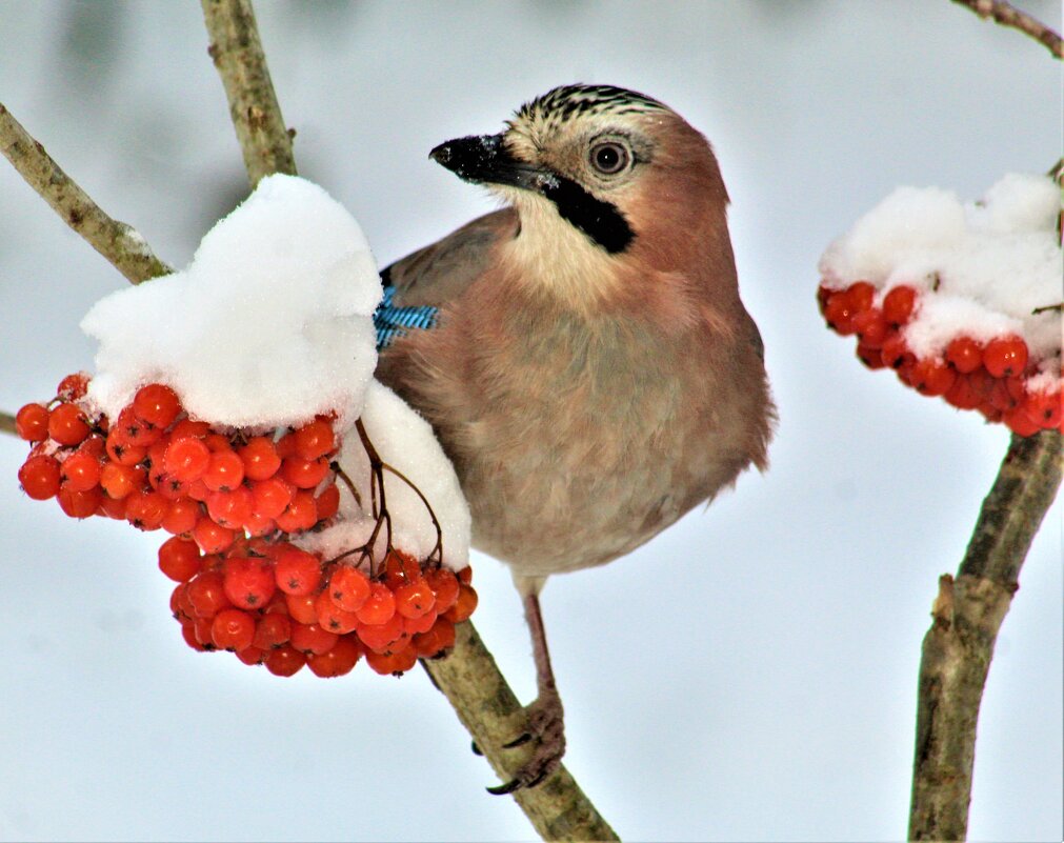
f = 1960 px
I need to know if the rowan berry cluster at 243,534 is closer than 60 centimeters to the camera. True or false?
True.
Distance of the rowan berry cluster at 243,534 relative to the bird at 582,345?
I get 12.4 centimeters.
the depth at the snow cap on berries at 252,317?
About 42.9 centimeters from the camera.
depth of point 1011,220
54.1 centimeters.
